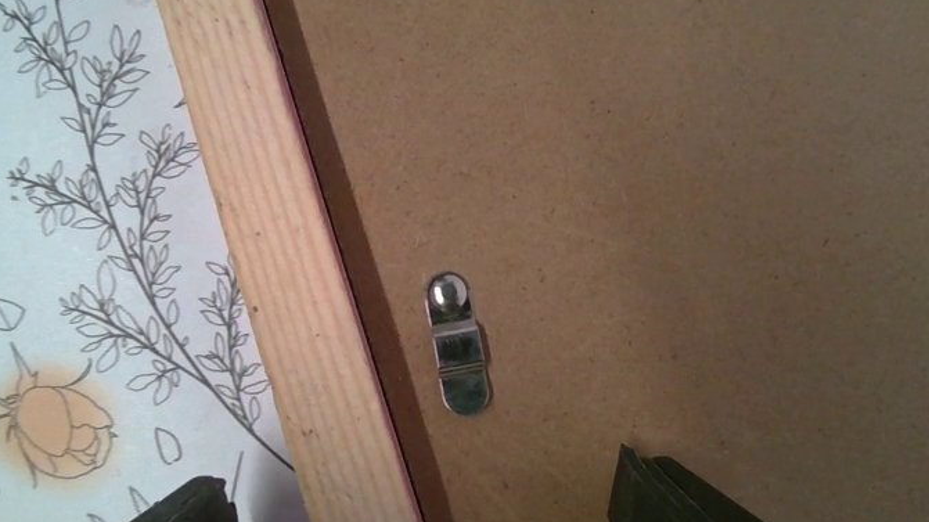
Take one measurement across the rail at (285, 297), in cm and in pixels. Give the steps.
Actual size ≈ 1.6 cm
Opposite edges: (248, 309), (345, 279)
Size in the image = √((345 − 248)² + (309 − 279)²) = 102 px
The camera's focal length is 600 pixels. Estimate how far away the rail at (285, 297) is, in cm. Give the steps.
Depth = focal length × actual size ÷ size in the image = 600 × 1.6 ÷ 102 = 9.4 cm
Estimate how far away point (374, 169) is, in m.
0.11
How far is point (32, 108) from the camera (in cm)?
11.1
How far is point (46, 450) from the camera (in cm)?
10.8
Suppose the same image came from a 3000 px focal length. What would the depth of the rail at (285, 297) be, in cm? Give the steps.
Depth = focal length × actual size ÷ size in the image = 3000 × 1.6 ÷ 102 = 47.1 cm
